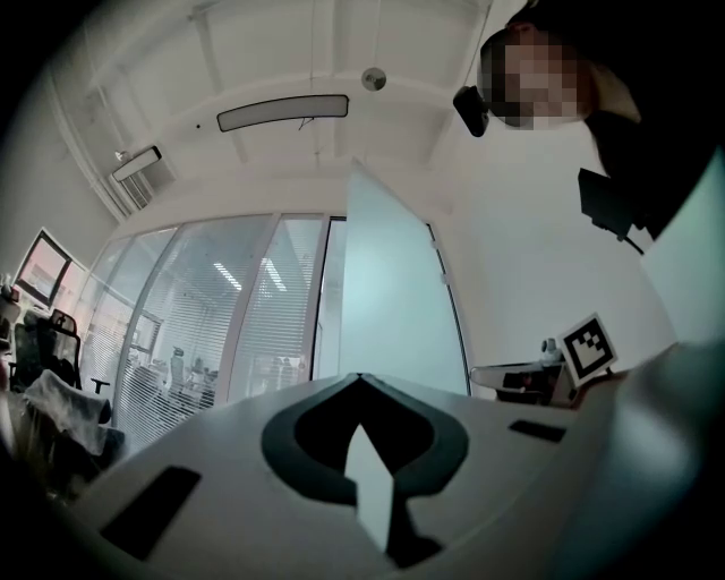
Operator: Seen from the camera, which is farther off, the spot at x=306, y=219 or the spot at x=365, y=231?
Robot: Seen from the camera, of the spot at x=306, y=219 and the spot at x=365, y=231 the further one is the spot at x=306, y=219.
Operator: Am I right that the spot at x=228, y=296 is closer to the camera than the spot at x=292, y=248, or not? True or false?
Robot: true
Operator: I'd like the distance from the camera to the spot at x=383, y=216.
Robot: The z-distance from the camera to the spot at x=383, y=216 is 33.6 inches.
